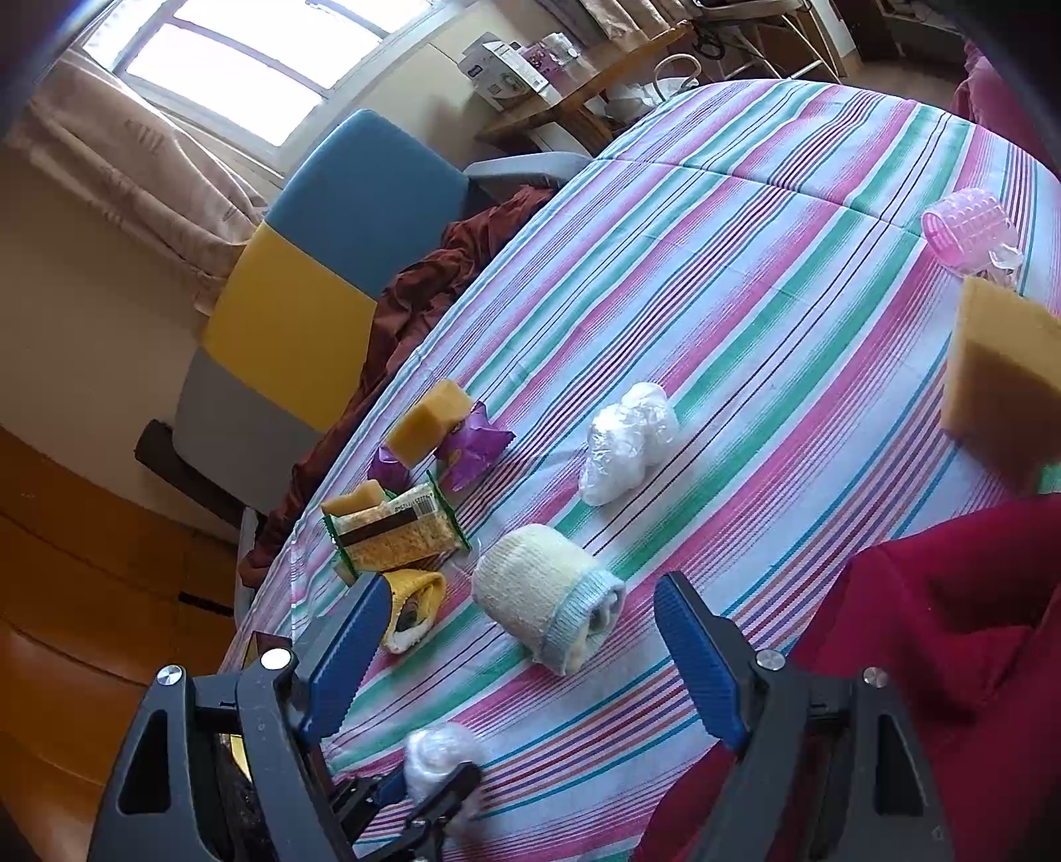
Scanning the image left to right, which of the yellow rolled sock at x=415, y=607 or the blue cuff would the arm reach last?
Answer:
the blue cuff
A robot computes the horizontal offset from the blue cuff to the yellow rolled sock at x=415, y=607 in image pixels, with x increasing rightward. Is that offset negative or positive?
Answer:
negative
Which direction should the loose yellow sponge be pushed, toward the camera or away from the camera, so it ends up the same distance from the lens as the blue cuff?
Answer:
toward the camera
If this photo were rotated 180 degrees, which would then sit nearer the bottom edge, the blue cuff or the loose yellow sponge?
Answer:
the loose yellow sponge
